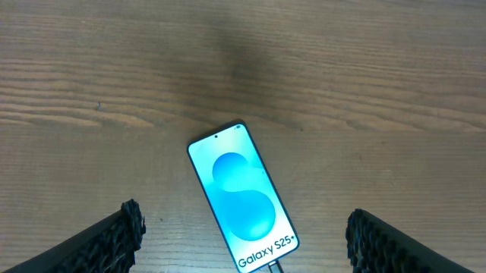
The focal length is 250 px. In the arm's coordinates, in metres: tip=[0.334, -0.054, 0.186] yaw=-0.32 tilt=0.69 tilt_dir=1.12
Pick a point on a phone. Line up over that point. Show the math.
Phone: pixel (259, 233)
Spot straight below the gripper: (225, 204)
Error right in the picture ~ 0.038 m
Error up in the picture ~ -0.032 m
Picture right, in the arm's axes = (cos(yaw), sin(yaw)) = (cos(-0.32), sin(-0.32)) = (0.949, -0.315)
Picture up, in the arm's axes = (-sin(yaw), cos(yaw)) = (0.315, 0.949)
Move = error right * picture right + error up * picture up = 0.038 * (0.949, -0.315) + (-0.032) * (0.315, 0.949) = (0.026, -0.042) m
Target = tip + move = (0.334, -0.054) + (0.026, -0.042) = (0.360, -0.096) m
Distance to move = sqrt(0.026**2 + (-0.042)**2) = 0.049 m
Lined up already (within 0.02 m)? 0.049 >= 0.02, so no
